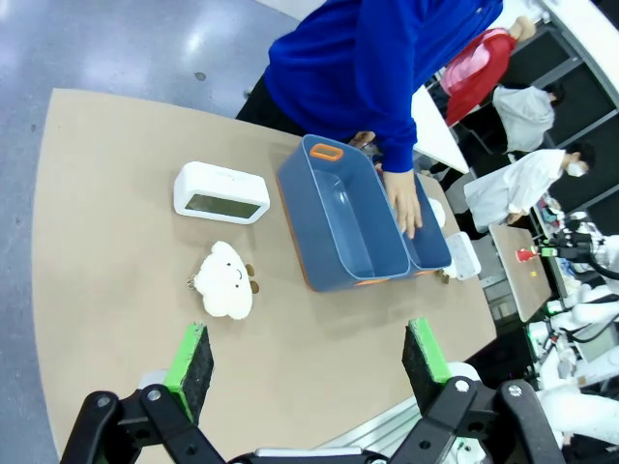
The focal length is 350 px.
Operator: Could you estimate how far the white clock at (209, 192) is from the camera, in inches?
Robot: 18.0 in
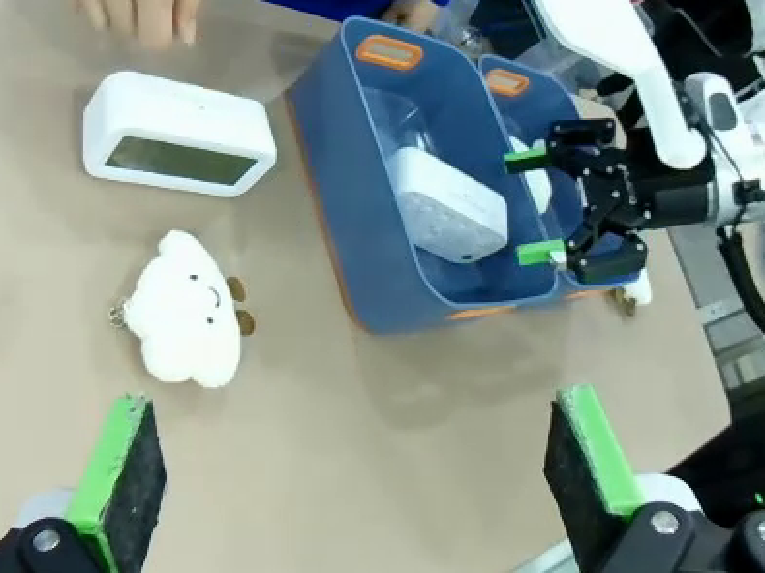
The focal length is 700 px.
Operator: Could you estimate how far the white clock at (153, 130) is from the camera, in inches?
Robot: 17.8 in
